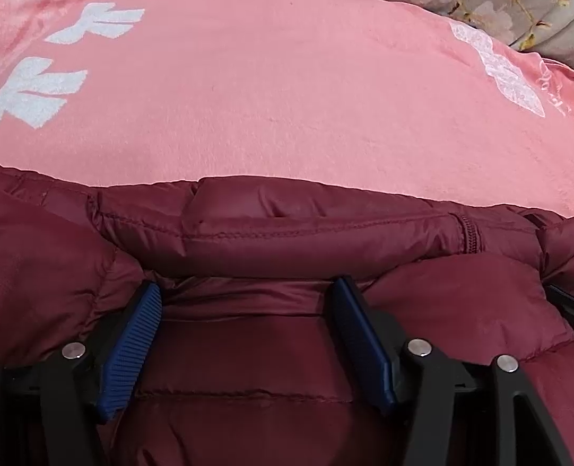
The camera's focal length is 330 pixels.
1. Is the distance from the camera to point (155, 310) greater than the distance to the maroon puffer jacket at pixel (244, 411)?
yes
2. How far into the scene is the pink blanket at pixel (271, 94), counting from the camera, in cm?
22.7 centimetres
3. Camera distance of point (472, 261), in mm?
124 millimetres
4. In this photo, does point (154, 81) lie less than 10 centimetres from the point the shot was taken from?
no
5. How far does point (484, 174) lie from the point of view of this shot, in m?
0.227 metres
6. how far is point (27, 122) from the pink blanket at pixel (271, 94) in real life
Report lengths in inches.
7.2 inches
